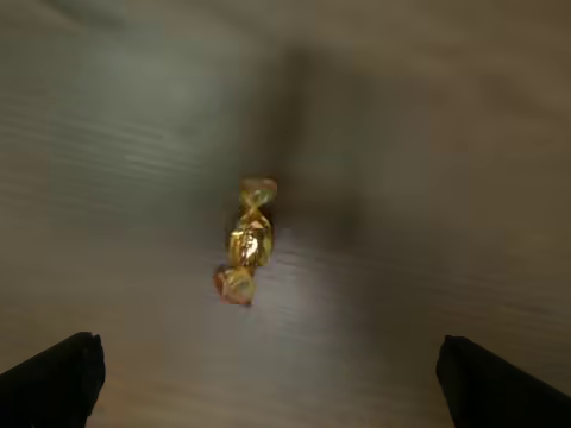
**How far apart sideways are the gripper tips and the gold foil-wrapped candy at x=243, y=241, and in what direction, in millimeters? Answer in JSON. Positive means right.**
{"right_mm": -16}

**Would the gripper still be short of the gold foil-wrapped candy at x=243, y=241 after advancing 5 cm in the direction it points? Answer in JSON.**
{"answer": true}

